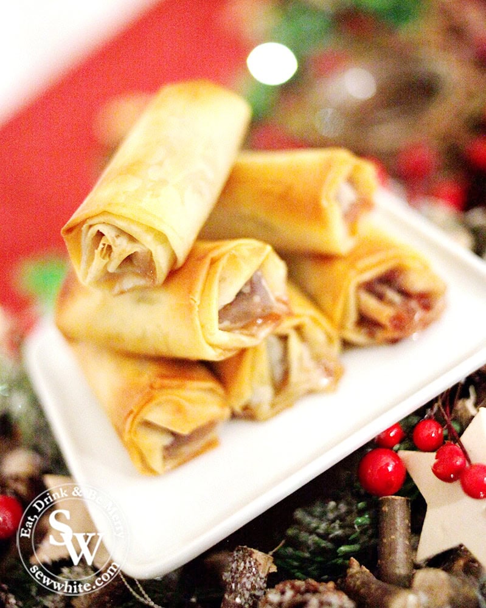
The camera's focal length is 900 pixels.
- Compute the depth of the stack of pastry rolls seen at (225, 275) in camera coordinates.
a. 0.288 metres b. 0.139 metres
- a
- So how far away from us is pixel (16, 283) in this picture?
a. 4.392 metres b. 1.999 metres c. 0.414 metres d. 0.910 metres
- c
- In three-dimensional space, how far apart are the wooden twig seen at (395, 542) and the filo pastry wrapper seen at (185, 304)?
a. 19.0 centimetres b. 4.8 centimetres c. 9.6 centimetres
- c
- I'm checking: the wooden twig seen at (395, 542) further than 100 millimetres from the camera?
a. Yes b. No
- a
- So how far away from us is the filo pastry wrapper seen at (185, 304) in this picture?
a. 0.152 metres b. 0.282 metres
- b
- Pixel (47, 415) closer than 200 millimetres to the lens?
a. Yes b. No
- b
